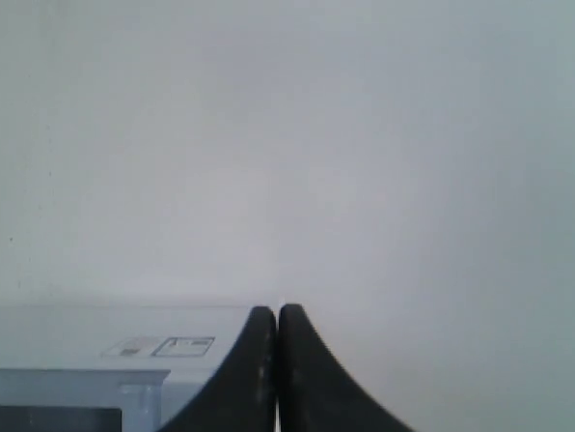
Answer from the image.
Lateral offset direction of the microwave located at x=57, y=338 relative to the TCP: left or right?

left

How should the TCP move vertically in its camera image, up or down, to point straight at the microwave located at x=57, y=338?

down

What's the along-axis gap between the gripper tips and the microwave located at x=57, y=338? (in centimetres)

31.2

